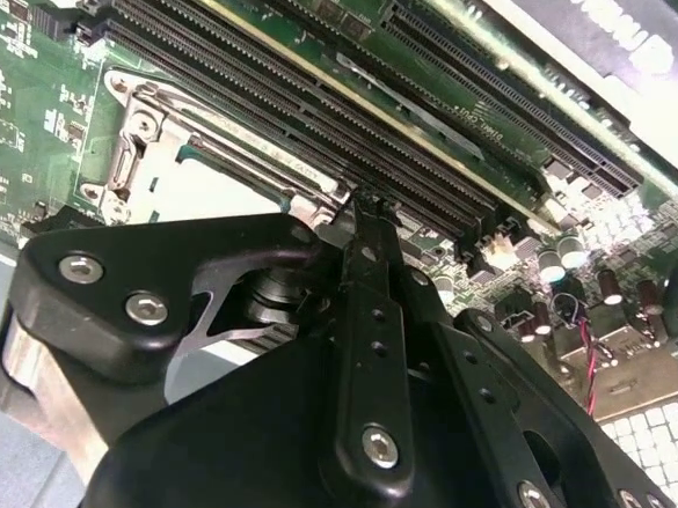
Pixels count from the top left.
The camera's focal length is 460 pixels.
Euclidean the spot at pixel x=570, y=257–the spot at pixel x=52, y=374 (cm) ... 15.3
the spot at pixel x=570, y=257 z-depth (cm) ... 15.8
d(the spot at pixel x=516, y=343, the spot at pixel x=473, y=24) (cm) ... 8.2
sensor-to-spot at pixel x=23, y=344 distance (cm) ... 7.0
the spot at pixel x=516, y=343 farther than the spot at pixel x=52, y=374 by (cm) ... 4.7
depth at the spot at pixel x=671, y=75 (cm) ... 5.6
